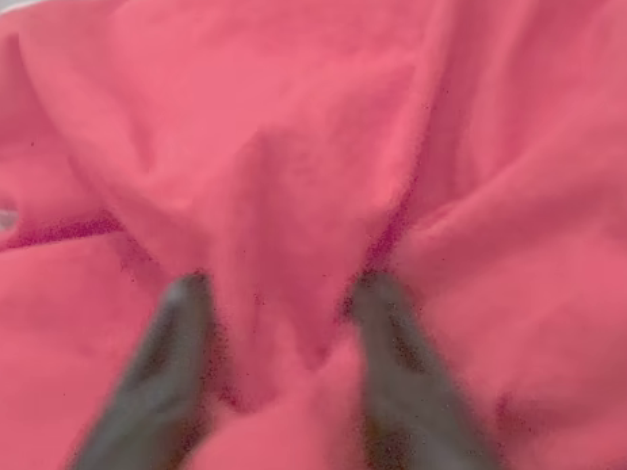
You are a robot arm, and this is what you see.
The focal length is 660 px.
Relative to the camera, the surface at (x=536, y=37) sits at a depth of 10 cm.
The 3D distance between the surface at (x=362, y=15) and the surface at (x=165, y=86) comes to 4 cm.
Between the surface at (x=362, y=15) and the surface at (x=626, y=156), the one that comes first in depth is the surface at (x=626, y=156).
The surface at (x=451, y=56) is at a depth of 11 cm.
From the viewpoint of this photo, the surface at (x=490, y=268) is 10 cm away.
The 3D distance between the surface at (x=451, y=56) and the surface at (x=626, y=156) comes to 3 cm.
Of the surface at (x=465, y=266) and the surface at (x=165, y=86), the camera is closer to the surface at (x=465, y=266).
